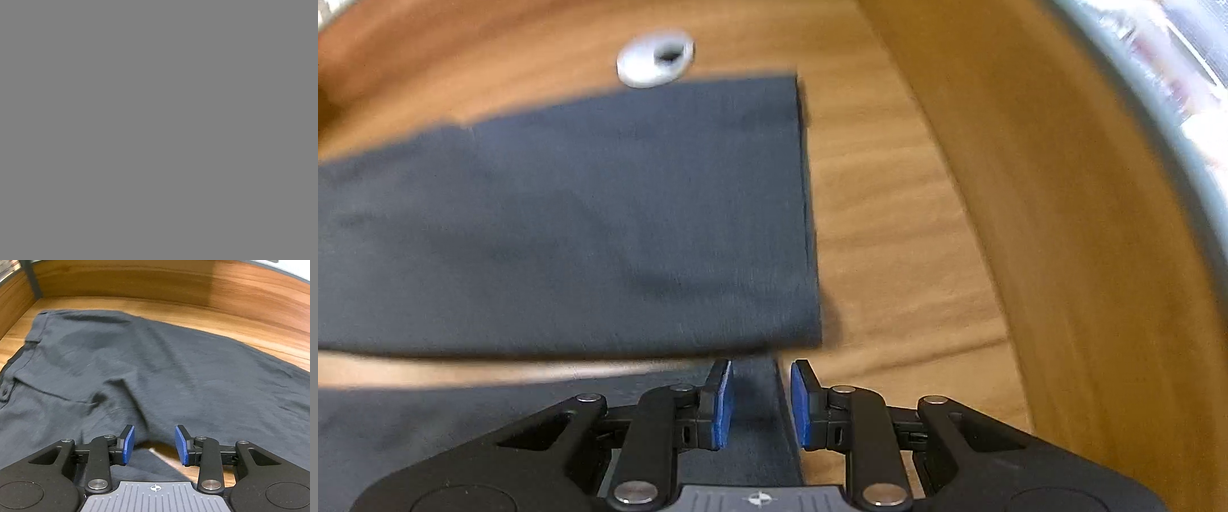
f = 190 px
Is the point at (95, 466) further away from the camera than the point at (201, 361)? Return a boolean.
False

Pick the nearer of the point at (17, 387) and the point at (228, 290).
point at (17, 387)

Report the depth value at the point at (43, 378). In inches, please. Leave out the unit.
10.7

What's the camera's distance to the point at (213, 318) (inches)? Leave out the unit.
14.4

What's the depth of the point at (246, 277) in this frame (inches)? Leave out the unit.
11.8

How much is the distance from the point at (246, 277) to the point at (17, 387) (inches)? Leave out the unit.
18.5

